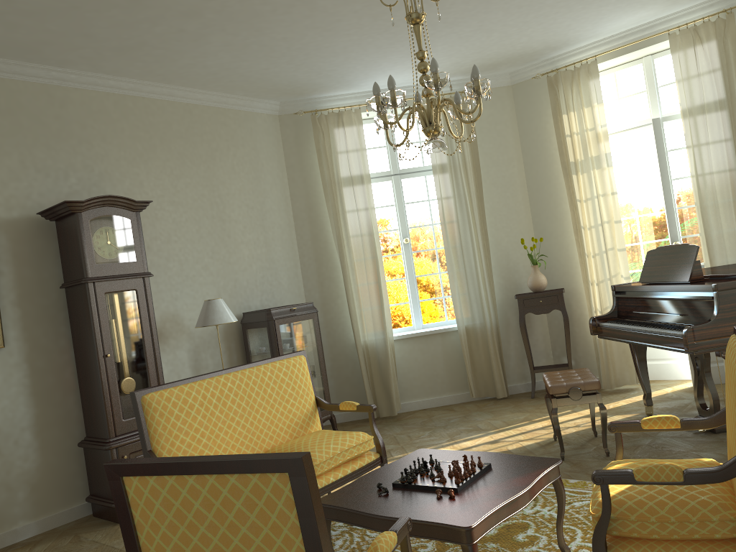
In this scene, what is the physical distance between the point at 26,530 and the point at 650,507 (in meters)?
4.39

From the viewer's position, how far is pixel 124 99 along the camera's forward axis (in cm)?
573

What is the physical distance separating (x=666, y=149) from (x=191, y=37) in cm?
459

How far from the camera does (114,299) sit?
4.92 metres

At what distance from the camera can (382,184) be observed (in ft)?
24.6

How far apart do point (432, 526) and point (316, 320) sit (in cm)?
394

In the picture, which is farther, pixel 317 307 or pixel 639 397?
pixel 317 307

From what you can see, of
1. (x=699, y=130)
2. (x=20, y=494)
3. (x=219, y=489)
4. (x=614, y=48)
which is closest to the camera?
(x=219, y=489)

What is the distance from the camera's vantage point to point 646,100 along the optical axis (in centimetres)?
668

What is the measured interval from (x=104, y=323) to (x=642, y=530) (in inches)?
156

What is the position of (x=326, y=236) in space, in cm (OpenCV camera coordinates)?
(-46, -45, 713)

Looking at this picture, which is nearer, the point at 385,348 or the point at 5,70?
the point at 5,70

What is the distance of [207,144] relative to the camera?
20.8ft

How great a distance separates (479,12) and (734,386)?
4076 millimetres

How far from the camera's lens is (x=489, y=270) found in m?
7.10

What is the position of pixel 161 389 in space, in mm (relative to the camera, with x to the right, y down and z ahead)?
(-1177, 645, 3629)

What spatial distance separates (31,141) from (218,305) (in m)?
1.97

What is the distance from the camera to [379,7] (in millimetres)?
4964

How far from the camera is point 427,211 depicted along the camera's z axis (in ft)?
24.7

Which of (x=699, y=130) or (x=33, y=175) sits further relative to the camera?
(x=699, y=130)

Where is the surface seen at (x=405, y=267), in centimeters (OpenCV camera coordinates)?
(43, -10, 748)

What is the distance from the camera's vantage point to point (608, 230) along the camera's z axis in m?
6.59

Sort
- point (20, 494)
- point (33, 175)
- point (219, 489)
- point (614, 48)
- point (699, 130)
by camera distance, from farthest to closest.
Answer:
1. point (614, 48)
2. point (699, 130)
3. point (33, 175)
4. point (20, 494)
5. point (219, 489)
